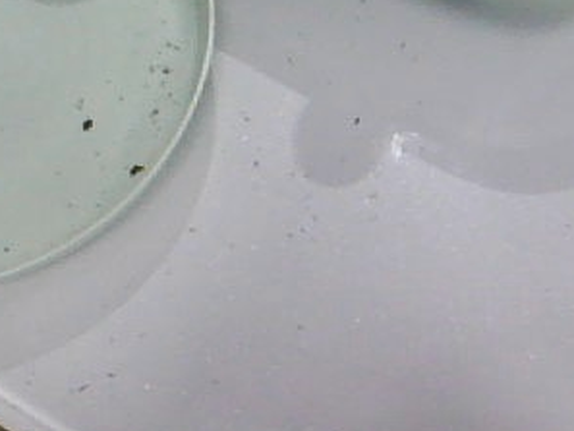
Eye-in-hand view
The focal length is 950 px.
Operator: Along the viewing direction, how far away is the spot at pixel (252,246) in inches? Roughly is fine.
Robot: 12 inches
Operator: I'm wondering how far the spot at pixel (8,109) is from the spot at pixel (244,190). Measure in inches. Roughly is fine.
Robot: 3 inches
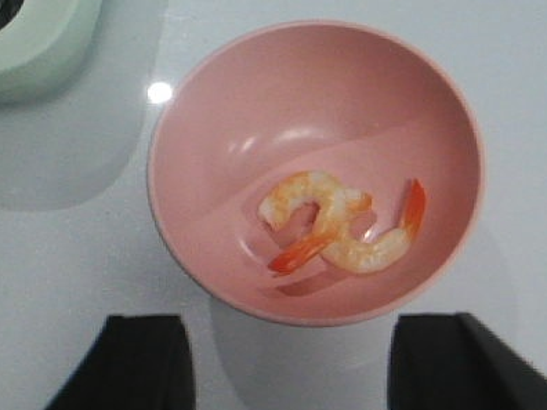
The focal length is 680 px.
Operator: Along the viewing direction, how far away is the spot at pixel (350,407) in inches? Roughly is fine.
Robot: 11 inches
Operator: I'm wondering how far the spot at pixel (102,268) is from the spot at pixel (405,297). Measure in inches. Roughly is fine.
Robot: 6 inches
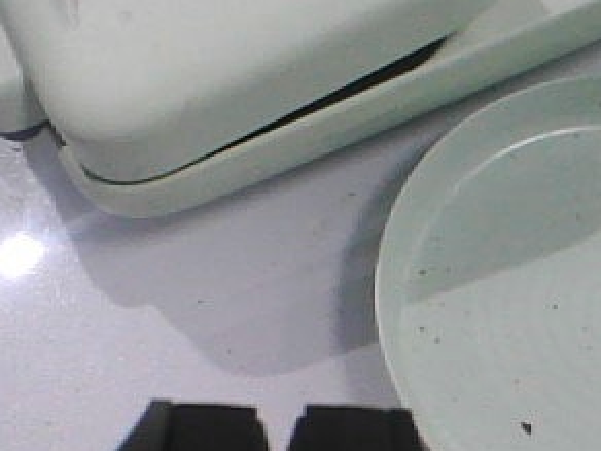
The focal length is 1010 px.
Operator: Along the viewing direction, how far away is the spot at pixel (357,180) in inches? Roughly is fine.
Robot: 16 inches
Operator: I'm wondering how far the spot at pixel (27,163) is from the spot at pixel (357,180). Measure in inches. Roughly is fine.
Robot: 5 inches
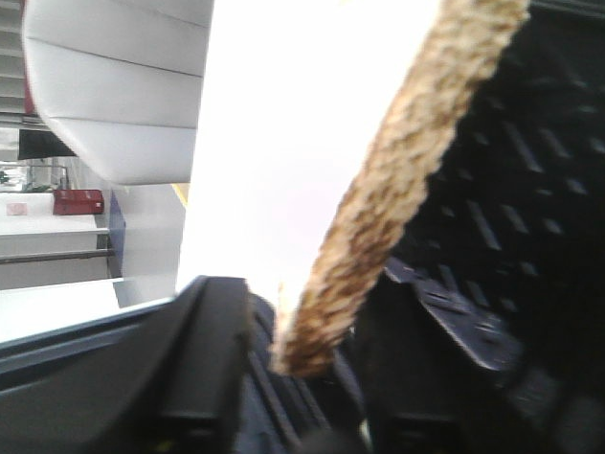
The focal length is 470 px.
Operator: Along the viewing direction, how far away is the spot at pixel (460,296) in inches? Roughly is fine.
Robot: 6 inches
Operator: I'm wondering how far the spot at pixel (311,328) is from the spot at pixel (512,19). Measure in inches. Roughly is fine.
Robot: 3 inches
